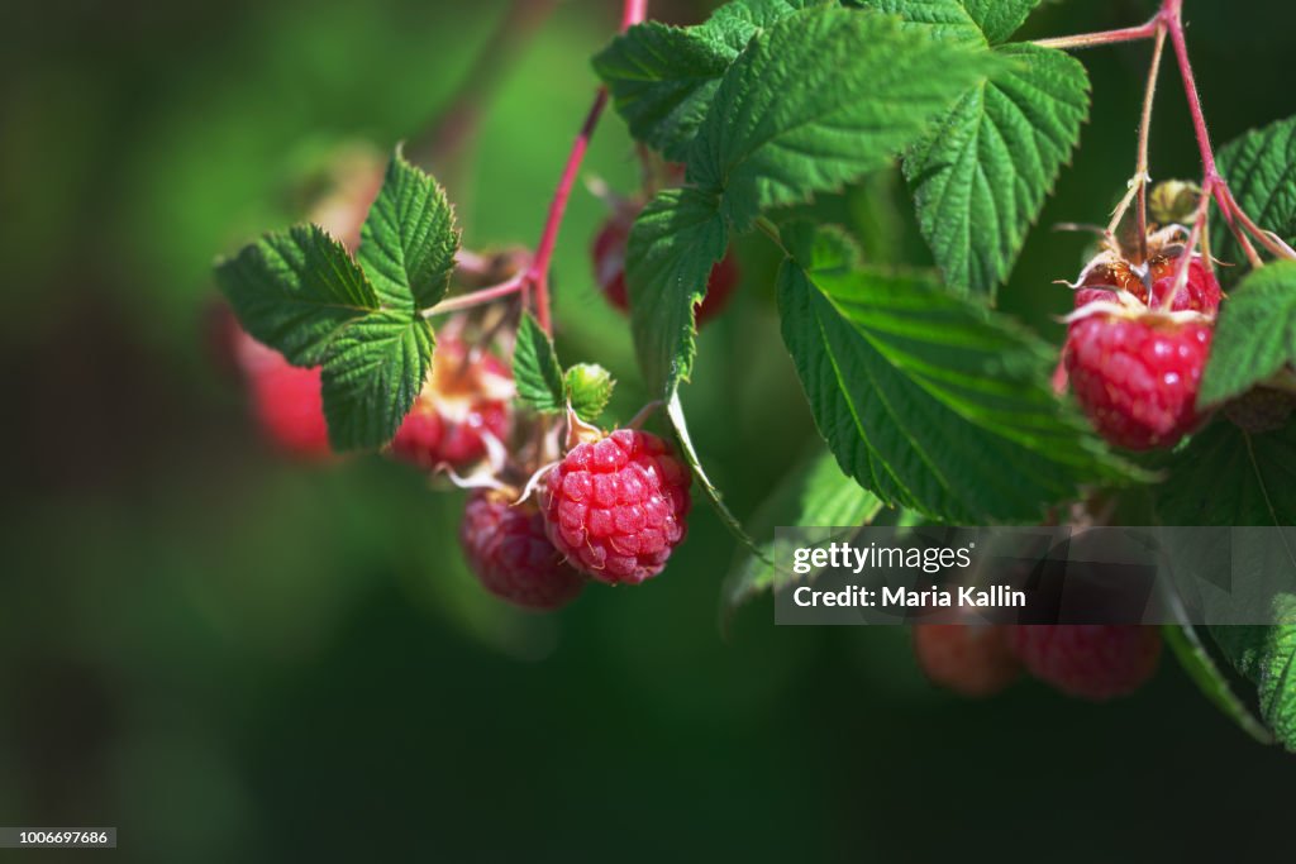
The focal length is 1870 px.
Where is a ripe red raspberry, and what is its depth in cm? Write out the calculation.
Location: (1089, 657)
Edge pixels: (1013, 649), (1156, 662)
Apparent size = √((1156 - 1013)² + (662 - 649)²) = 144 px
Physical size ≈ 1.8 cm
Distance = focal length · physical size / apparent size = 1870 · 1.8 / 144 = 23.4 cm
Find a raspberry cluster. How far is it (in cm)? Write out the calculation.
Location: (487, 438)
Edge pixels: (223, 306), (673, 547)
Apparent size = √((673 - 223)² + (547 - 306)²) = 510 px
Physical size ≈ 6.5 cm
Distance = focal length · physical size / apparent size = 1870 · 6.5 / 510 = 23.8 cm
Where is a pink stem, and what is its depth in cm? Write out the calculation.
Location: (560, 209)
Edge pixels: (542, 328), (601, 87)
Apparent size = √((601 - 542)² + (328 - 87)²) = 248 px
Physical size ≈ 3.1 cm
Distance = focal length · physical size / apparent size = 1870 · 3.1 / 248 = 23.4 cm
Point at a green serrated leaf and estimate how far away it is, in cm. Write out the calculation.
Location: (933, 397)
Edge pixels: (777, 289), (1076, 493)
Apparent size = √((1076 - 777)² + (493 - 289)²) = 362 px
Physical size ≈ 3.7 cm
Distance = focal length · physical size / apparent size = 1870 · 3.7 / 362 = 19.1 cm
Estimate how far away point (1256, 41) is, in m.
0.25
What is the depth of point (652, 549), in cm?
21.4
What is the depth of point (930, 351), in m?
0.19
